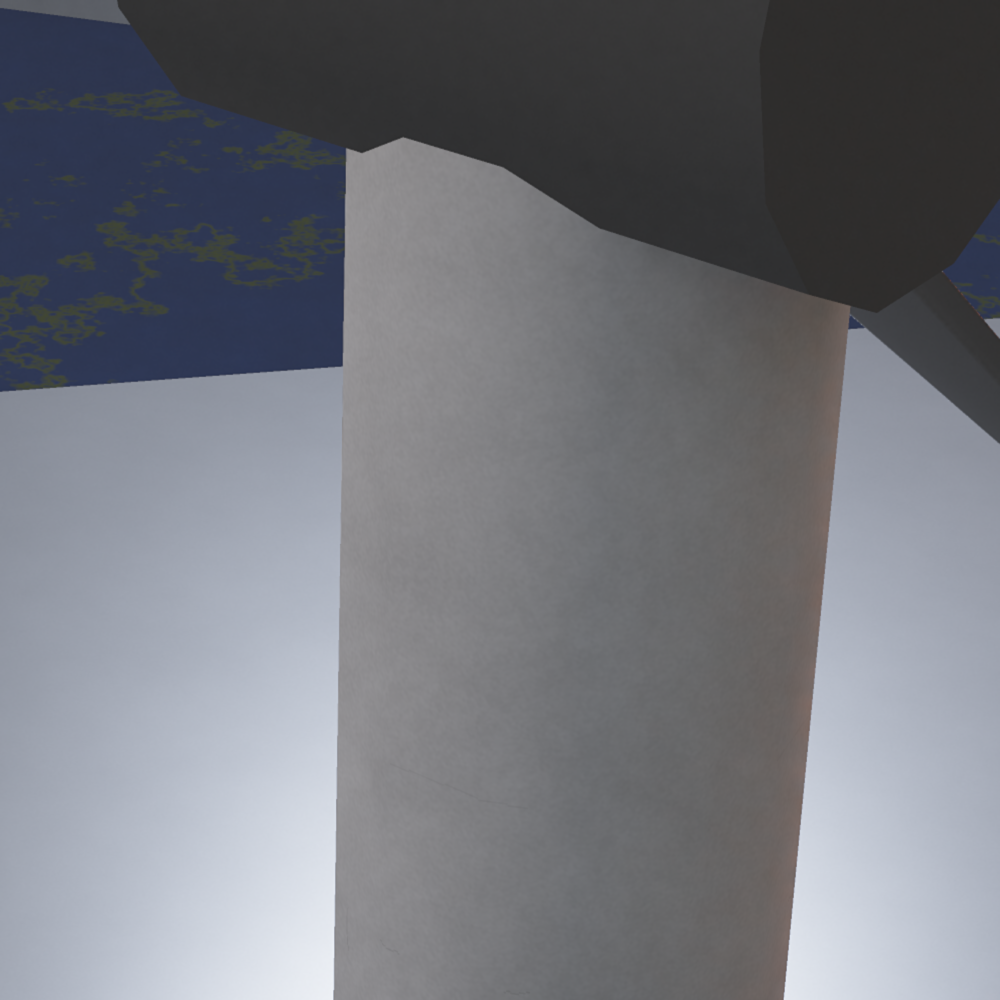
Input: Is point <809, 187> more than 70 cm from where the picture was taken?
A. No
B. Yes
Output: A
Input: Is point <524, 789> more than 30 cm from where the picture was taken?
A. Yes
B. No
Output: A
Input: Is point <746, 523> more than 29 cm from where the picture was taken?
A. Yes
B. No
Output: A
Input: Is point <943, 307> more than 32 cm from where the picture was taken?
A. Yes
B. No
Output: A
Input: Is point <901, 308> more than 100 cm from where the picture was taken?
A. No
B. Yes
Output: A
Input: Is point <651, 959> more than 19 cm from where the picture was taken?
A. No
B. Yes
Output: B
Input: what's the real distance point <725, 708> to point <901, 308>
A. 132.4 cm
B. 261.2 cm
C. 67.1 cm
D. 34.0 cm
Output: D
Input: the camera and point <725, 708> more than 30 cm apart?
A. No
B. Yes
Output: B
